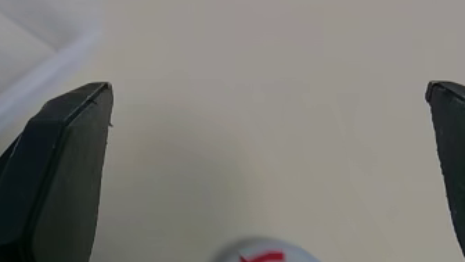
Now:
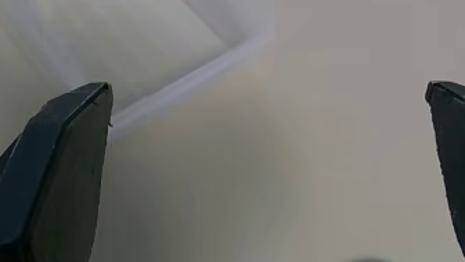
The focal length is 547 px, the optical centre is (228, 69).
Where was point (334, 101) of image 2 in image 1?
[177, 82]
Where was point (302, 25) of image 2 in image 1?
[132, 13]
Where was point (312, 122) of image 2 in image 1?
[158, 107]
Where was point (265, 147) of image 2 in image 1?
[112, 144]
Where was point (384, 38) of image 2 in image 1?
[218, 10]
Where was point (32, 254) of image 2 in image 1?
on the gripper
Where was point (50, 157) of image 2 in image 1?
on the gripper
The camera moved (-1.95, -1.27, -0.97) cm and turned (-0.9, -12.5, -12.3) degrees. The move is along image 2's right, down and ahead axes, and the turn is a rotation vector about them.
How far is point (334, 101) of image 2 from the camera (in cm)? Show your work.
In image 1: (177, 82)
Lens distortion: small
Without the rotation = (177, 82) rotated by (0.9, 12.5, 12.3) degrees = (295, 75)
Shift in x = 295 − 334 = -39 px
Pixels from centre = 295 − 228 = 67 px
Depth = (focal length × move right − pixels from centre × move ahead) / shift = (547 × (-1.95) − 67 × (-0.97)) / (-39) = (-1066.65 − (-64.99)) / (-39) = -1001.66 / (-39) = 25.7 cm
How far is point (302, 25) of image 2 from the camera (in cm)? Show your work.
In image 1: (132, 13)
Lens distortion: small
Without the rotation = (132, 13) rotated by (0.9, 12.5, 12.3) degrees = (266, -1)
Shift in x = 266 − 302 = -36 px
Pixels from centre = 266 − 228 = 38 px
Depth = (focal length × move right − pixels from centre × move ahead) / shift = (547 × (-1.95) − 38 × (-0.97)) / (-36) = (-1066.65 − (-36.86)) / (-36) = -1029.79 / (-36) = 28.6 cm
